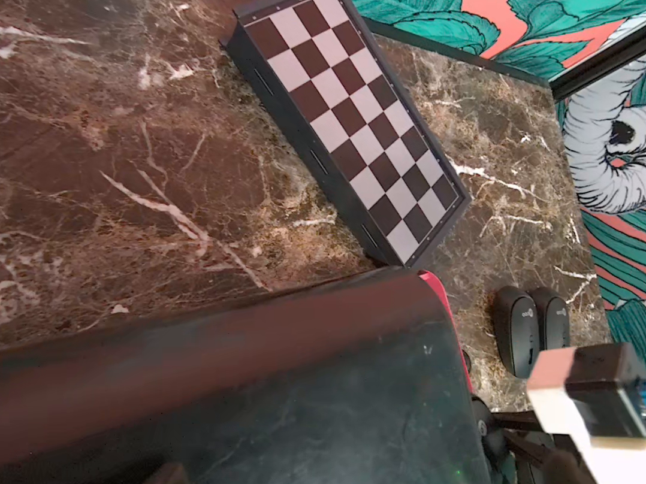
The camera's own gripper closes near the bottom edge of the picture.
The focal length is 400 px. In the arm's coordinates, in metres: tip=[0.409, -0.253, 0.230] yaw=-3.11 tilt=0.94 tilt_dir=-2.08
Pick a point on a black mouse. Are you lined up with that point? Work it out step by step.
Black mouse: pixel (515, 308)
Spot straight below the gripper: (306, 464)
Error right in the image ≈ 0.327 m
Error up in the image ≈ 0.096 m
Image right, in the arm's axes = (cos(yaw), sin(yaw)) = (cos(-3.11), sin(-3.11)) = (-1.000, -0.032)
Image up, in the arm's axes = (-sin(yaw), cos(yaw)) = (0.032, -1.000)
Move = error right × image right + error up × image up = 0.327 × (-1.000, -0.032) + 0.096 × (0.032, -1.000) = (-0.324, -0.106) m
New position = tip + move = (0.409, -0.253) + (-0.324, -0.106) = (0.085, -0.359) m
Length of the move = √((-0.324)² + (-0.106)²) = 0.341 m
Lined up (within 0.02 m)? 0.341 ≥ 0.02, so no
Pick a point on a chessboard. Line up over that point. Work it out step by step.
Chessboard: pixel (303, 49)
Spot straight below the gripper: (306, 464)
Error right in the image ≈ 0.059 m
Error up in the image ≈ 0.273 m
Image right, in the arm's axes = (cos(yaw), sin(yaw)) = (cos(-3.11), sin(-3.11)) = (-1.000, -0.032)
Image up, in the arm's axes = (-sin(yaw), cos(yaw)) = (0.032, -1.000)
Move = error right × image right + error up × image up = 0.059 × (-1.000, -0.032) + 0.273 × (0.032, -1.000) = (-0.050, -0.275) m
New position = tip + move = (0.409, -0.253) + (-0.050, -0.275) = (0.359, -0.528) m
Length of the move = √((-0.050)² + (-0.275)²) = 0.280 m
Lined up before the move (within 0.02 m)? 0.280 ≥ 0.02, so no
